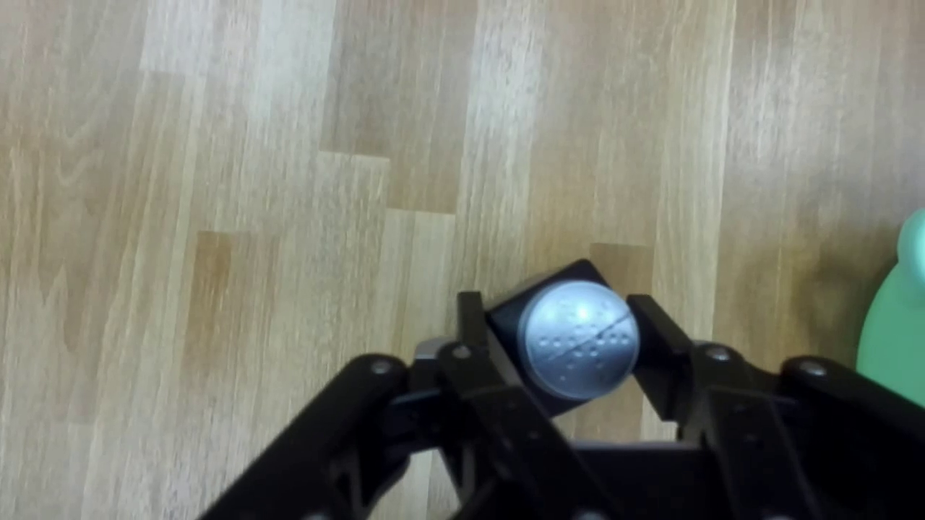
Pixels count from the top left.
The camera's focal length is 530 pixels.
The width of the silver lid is three centimetres.
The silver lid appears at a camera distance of fourteen centimetres.
